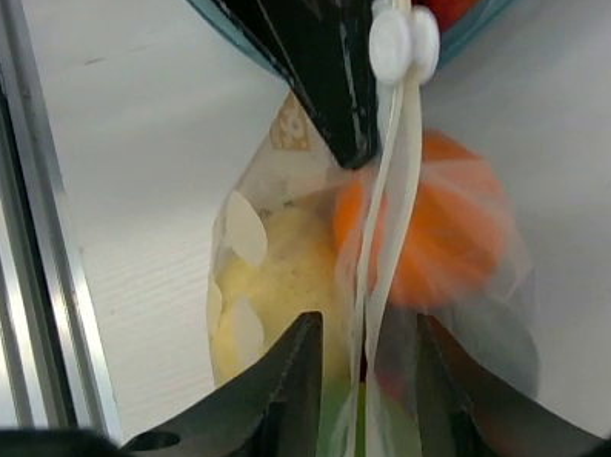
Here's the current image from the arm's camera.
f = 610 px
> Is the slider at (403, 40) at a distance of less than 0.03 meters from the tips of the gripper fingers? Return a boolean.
False
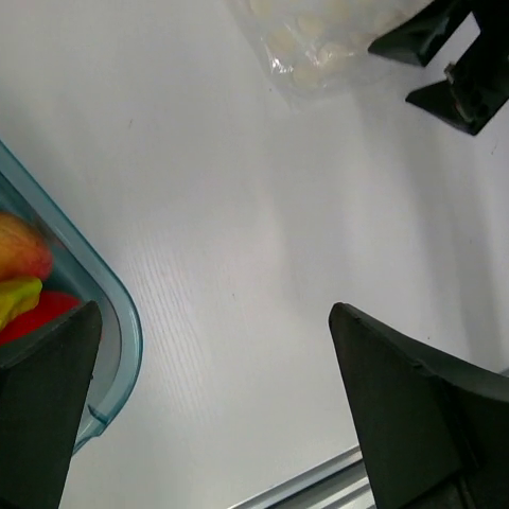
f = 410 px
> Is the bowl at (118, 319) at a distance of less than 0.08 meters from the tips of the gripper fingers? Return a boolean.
False
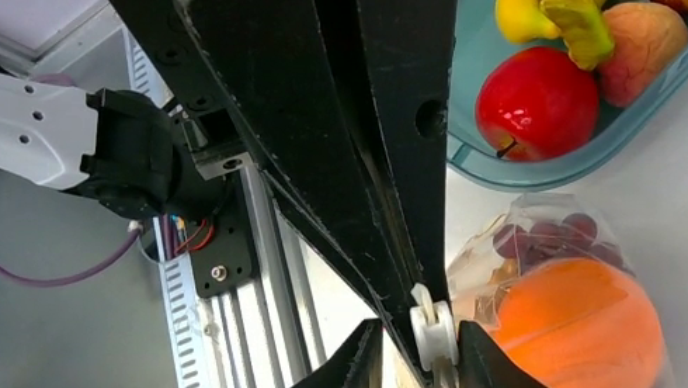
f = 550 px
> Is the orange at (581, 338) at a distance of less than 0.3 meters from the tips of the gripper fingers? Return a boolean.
True
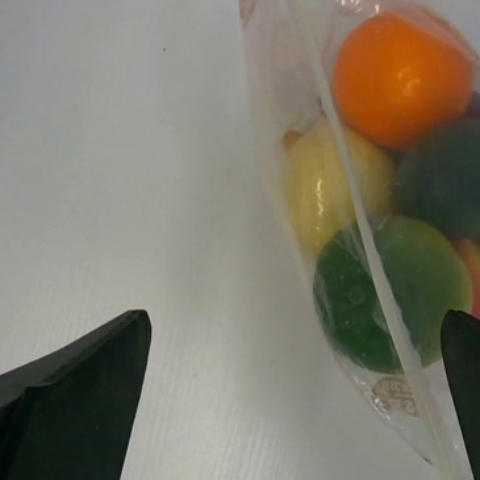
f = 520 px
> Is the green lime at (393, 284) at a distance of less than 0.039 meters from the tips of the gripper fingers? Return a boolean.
False
